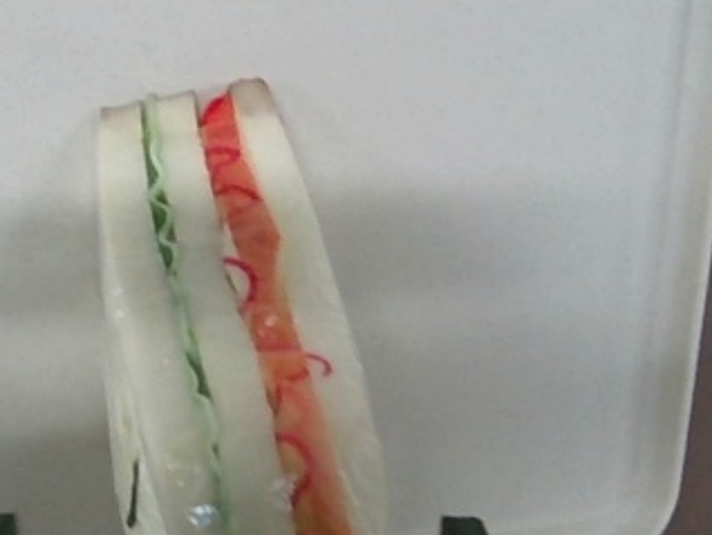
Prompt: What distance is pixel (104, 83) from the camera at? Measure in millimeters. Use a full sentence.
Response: From where the picture was taken, pixel (104, 83) is about 225 millimeters away.

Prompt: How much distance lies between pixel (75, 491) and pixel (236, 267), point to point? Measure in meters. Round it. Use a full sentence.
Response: The Euclidean distance from pixel (75, 491) to pixel (236, 267) measures 0.10 meters.

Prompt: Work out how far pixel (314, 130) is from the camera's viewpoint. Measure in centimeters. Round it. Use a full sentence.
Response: Relative to the camera, pixel (314, 130) sits at a depth of 25 centimeters.

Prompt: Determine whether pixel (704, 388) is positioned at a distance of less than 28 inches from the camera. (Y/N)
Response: Y

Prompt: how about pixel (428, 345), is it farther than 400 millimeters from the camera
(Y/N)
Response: N

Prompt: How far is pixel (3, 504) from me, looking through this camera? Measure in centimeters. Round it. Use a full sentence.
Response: Pixel (3, 504) lies at roughly 24 centimeters from the camera.

